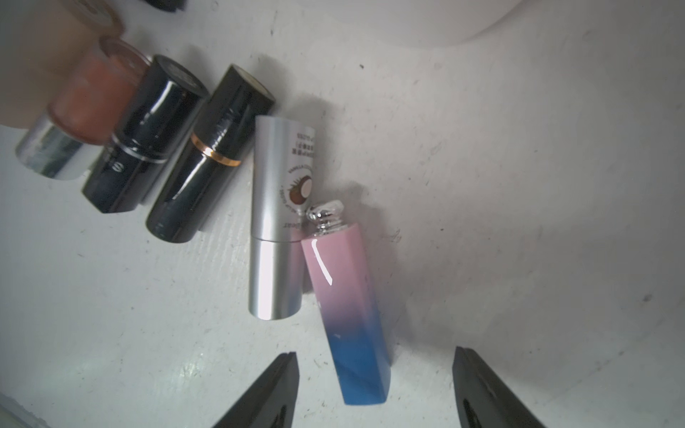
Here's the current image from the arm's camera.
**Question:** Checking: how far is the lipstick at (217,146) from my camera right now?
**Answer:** 9.7 cm

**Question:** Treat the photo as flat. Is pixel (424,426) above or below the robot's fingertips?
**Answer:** below

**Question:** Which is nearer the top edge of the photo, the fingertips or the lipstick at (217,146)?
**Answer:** the lipstick at (217,146)

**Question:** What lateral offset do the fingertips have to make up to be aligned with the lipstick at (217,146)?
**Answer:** 5.9 cm to the left

